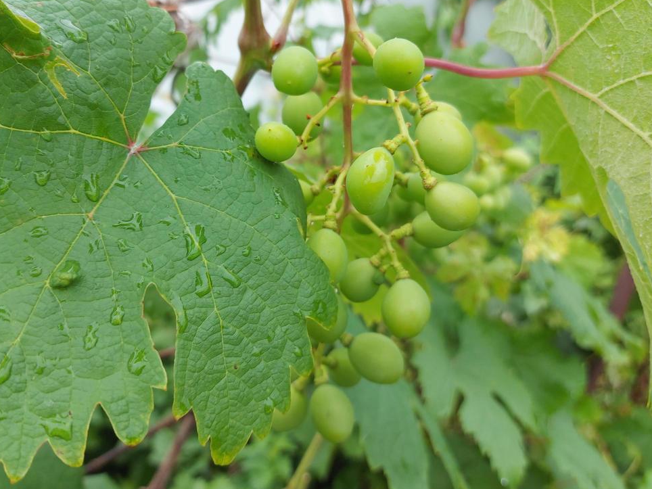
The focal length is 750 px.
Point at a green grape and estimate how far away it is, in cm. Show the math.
Location: (370, 180)
Edges: (362, 213), (379, 147)
Size in pixels = √((379 − 362)² + (213 − 147)²) = 68 px
True size ≈ 1.5 cm
Depth = focal length × true size / size in pixels = 750 × 1.5 / 68 = 16.5 cm
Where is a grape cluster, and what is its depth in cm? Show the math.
Location: (375, 209)
Edges: (343, 439), (389, 39)
Size in pixels = √((389 − 343)² + (439 − 39)²) = 403 px
True size ≈ 9.5 cm
Depth = focal length × true size / size in pixels = 750 × 9.5 / 403 = 17.7 cm
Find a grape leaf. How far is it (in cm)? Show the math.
Location: (475, 384)
Edges: (431, 281), (523, 474)
Size in pixels = √((523 − 431)² + (474 − 281)²) = 214 px
True size ≈ 8.6 cm
Depth = focal length × true size / size in pixels = 750 × 8.6 / 214 = 30.1 cm
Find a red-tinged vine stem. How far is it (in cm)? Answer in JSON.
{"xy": [345, 50], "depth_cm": 17.5}
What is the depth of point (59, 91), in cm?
16.3
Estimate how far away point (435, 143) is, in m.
0.167
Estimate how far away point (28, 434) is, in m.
0.151
